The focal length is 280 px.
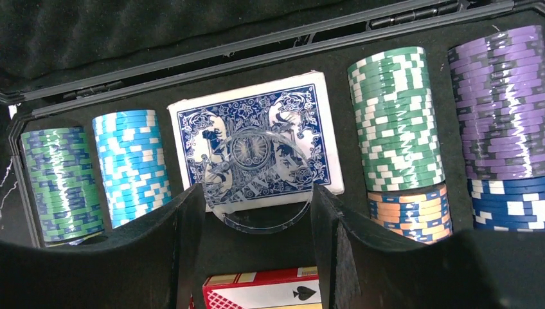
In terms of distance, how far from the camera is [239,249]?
16.6cm

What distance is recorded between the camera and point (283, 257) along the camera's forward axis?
162mm

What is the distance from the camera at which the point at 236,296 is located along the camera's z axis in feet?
0.53

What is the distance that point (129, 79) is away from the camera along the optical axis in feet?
0.55

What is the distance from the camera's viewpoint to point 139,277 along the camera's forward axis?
69 mm

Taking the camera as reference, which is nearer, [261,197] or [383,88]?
[383,88]

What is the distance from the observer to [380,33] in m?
0.14

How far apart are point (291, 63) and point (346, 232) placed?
0.10m

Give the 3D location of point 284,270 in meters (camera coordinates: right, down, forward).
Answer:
(0.007, 0.066, 0.161)

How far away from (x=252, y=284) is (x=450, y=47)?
0.17 m

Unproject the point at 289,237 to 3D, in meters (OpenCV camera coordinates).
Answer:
(0.010, 0.046, 0.161)

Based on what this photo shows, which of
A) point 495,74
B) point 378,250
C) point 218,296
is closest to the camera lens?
point 378,250

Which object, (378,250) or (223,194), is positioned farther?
(223,194)

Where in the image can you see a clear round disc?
[257, 186]

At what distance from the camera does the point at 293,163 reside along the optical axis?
0.493 ft

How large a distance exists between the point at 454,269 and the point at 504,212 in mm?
130

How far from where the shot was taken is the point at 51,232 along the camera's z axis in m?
0.17

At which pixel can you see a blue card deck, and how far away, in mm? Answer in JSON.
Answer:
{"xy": [257, 139], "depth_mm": 152}
